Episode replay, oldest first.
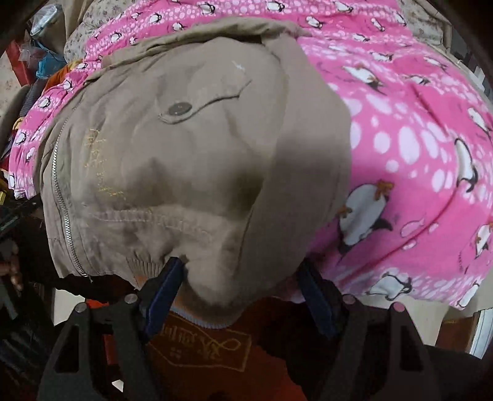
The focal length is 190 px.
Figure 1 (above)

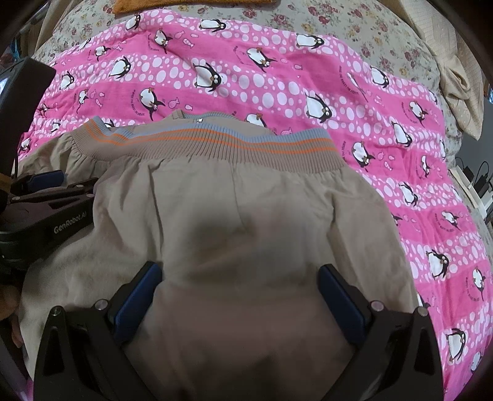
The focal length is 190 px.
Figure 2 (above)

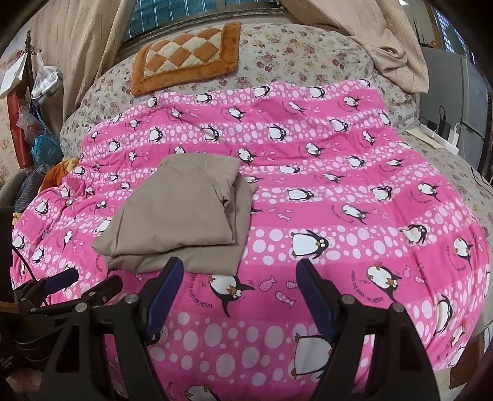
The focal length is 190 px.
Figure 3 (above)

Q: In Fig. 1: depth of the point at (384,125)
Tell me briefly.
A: About 7.9 centimetres from the camera.
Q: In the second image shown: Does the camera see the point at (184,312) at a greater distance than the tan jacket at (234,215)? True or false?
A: false
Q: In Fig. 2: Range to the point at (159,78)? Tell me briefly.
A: About 24.1 centimetres.
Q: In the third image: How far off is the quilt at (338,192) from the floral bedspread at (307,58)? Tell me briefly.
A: Looks like 46.1 centimetres.
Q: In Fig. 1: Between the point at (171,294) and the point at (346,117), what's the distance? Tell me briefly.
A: About 12.8 centimetres, straight-line.
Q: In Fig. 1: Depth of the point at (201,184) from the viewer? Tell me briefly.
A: It's about 9.5 centimetres away.
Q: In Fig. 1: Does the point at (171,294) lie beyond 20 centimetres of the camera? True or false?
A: false
